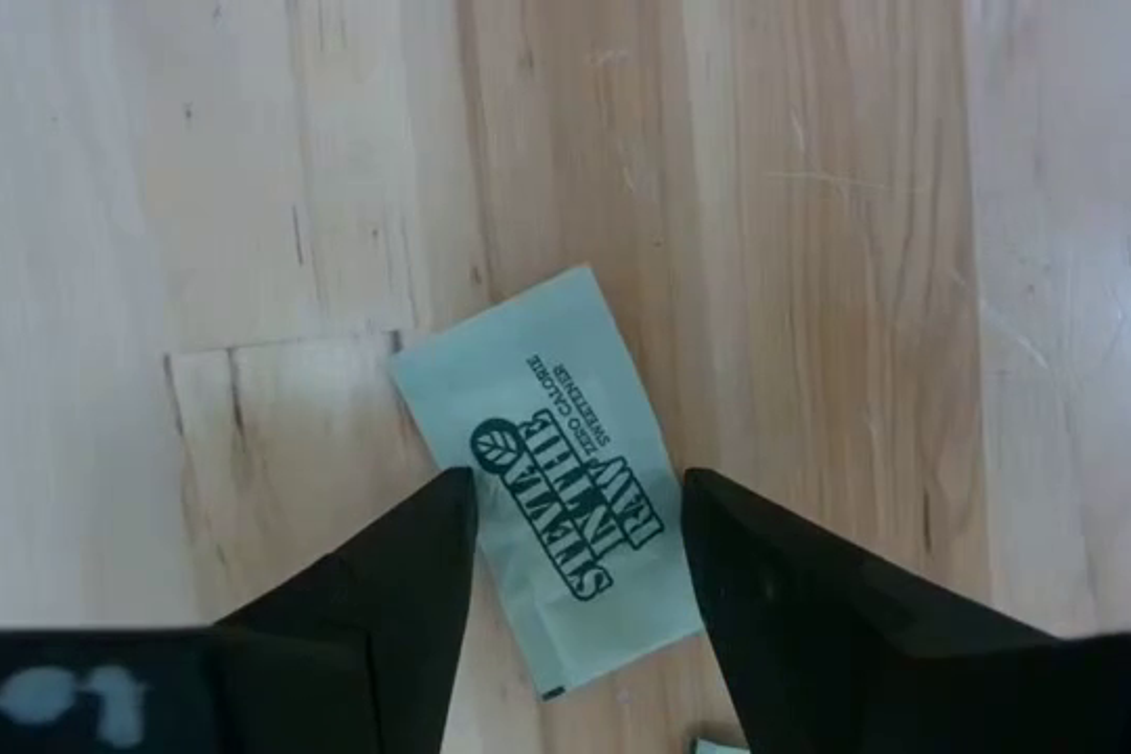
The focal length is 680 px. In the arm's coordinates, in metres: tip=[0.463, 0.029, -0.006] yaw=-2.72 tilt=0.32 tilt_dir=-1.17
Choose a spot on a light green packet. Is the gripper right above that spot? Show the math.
Light green packet: at (522, 390)
Spot straight below the gripper: (583, 502)
Error right in the picture ~ -0.009 m
Error up in the picture ~ 0.018 m
Picture right, in the arm's axes = (cos(yaw), sin(yaw)) = (cos(-2.72), sin(-2.72)) = (-0.912, -0.409)
Picture up, in the arm's axes = (-sin(yaw), cos(yaw)) = (0.409, -0.912)
Move = error right * picture right + error up * picture up = -0.009 * (-0.912, -0.409) + 0.018 * (0.409, -0.912) = (0.016, -0.013) m
Goal = tip + move = (0.463, 0.029) + (0.016, -0.013) = (0.479, 0.016) m
Distance to move = sqrt(0.016**2 + (-0.013)**2) = 0.021 m
Lined up (within 0.02 m)? 0.021 >= 0.02, so no
